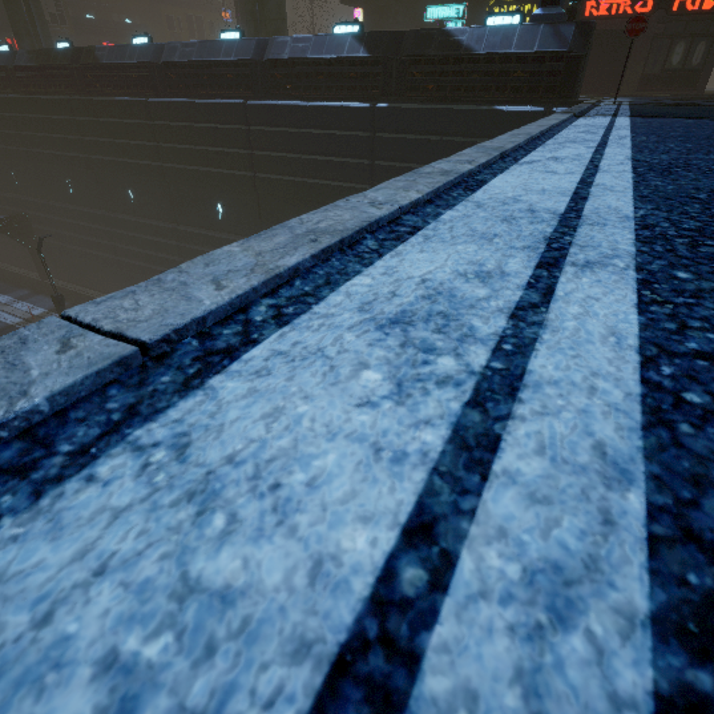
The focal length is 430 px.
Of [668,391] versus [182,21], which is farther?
[182,21]

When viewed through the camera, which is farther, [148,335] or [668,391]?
[148,335]

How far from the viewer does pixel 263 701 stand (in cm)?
35

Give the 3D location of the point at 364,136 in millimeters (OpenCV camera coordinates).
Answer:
(296, -8356, 16279)

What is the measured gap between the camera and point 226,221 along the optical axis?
858 inches

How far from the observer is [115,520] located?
0.52m

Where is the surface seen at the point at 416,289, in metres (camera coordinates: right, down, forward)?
(0.15, -0.17, 1.09)

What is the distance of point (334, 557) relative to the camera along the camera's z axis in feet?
1.53

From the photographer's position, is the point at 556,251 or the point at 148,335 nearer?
the point at 148,335

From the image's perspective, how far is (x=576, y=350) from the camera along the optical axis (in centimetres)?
84

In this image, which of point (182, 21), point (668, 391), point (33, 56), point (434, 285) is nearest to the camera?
point (668, 391)

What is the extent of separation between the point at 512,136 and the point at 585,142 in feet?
2.09

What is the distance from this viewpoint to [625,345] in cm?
86

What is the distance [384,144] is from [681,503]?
1755 cm

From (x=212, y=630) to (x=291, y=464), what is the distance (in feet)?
0.72

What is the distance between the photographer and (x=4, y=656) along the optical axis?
0.39 m

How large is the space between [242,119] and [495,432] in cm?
2115

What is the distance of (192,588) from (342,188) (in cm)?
1873

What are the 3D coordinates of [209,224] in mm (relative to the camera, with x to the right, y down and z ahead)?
(-7786, -6996, 22462)

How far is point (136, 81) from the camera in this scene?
2062cm

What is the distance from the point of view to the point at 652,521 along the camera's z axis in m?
0.51

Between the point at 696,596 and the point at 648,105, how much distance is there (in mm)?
13578

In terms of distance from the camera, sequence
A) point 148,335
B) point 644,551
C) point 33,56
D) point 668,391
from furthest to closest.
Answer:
point 33,56 > point 148,335 > point 668,391 > point 644,551
